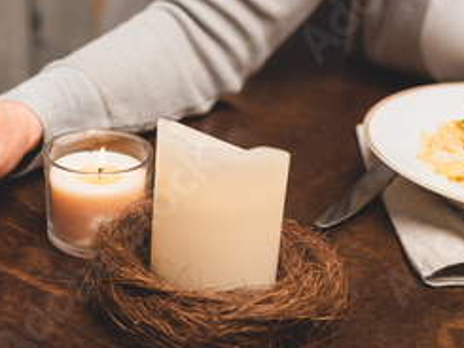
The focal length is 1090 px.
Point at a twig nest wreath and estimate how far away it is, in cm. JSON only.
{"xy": [213, 309], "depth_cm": 69.7}
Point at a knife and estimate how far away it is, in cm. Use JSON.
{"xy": [356, 195], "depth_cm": 86.0}
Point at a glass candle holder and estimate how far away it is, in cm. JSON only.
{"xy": [91, 182], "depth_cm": 80.4}
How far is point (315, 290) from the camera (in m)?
0.72
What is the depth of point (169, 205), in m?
0.72
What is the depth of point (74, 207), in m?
0.79
